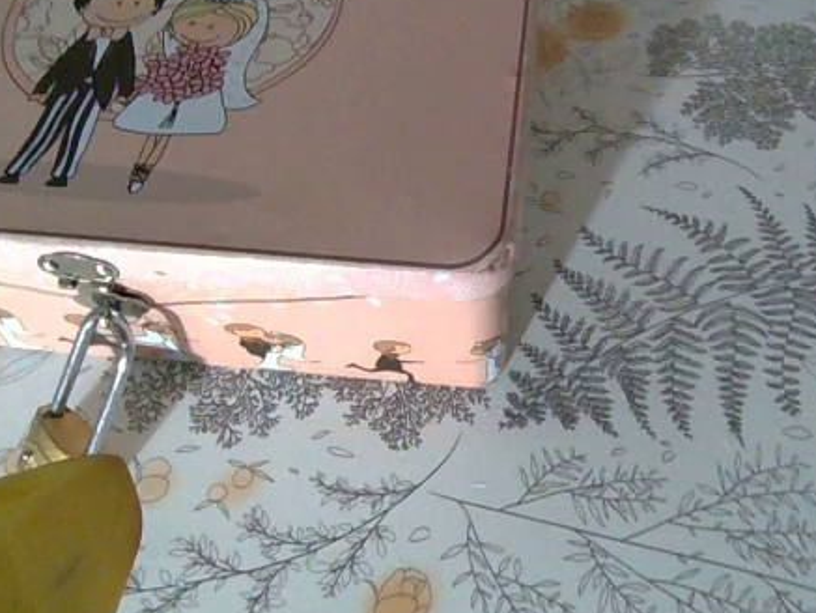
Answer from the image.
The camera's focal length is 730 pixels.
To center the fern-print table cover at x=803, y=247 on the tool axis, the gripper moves 128 mm to the right and 67 mm down.
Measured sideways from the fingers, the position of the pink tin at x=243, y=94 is 78 mm to the left.
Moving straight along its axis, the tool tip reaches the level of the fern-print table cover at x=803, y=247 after 192 mm.
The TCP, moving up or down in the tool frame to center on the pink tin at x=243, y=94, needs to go 8 mm up.
